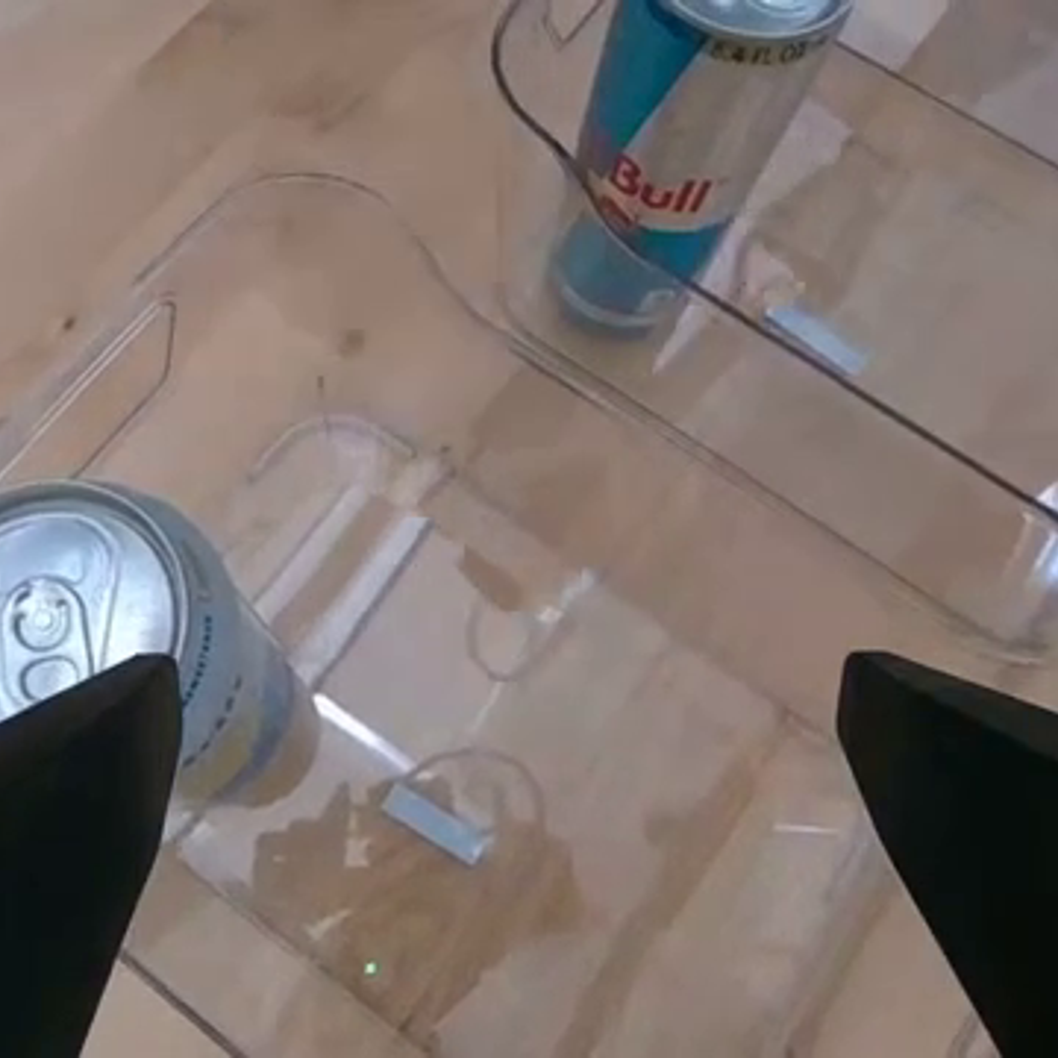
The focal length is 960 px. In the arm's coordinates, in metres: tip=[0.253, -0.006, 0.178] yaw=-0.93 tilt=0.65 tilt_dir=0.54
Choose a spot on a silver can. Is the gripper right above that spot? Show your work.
Silver can: at (66, 636)
Spot straight below the gripper: (413, 788)
Error right in the picture: about -0.073 m
Error up in the picture: about 0.022 m
Picture right, in the arm's axes = (cos(yaw), sin(yaw)) = (cos(-0.93), sin(-0.93)) = (0.598, -0.802)
Picture up, in the arm's axes = (-sin(yaw), cos(yaw)) = (0.802, 0.598)
Move = error right * picture right + error up * picture up = -0.073 * (0.598, -0.802) + 0.022 * (0.802, 0.598) = (-0.026, 0.072) m
Goal = tip + move = (0.253, -0.006) + (-0.026, 0.072) = (0.227, 0.066) m
Length of the move = sqrt((-0.026)^2 + 0.072^2) = 0.077 m
Lined up (within 0.02 m)? 0.077 >= 0.02, so no
